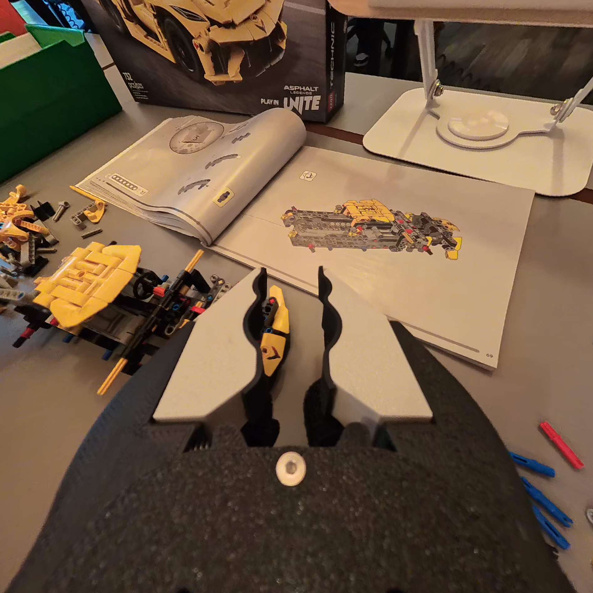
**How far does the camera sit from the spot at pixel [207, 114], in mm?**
412 mm

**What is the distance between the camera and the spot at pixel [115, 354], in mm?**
214 mm

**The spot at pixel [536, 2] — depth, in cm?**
15.4 cm

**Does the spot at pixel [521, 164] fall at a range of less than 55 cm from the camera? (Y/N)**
Y

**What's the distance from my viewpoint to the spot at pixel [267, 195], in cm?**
28.6 cm

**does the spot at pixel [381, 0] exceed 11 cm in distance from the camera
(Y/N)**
Y

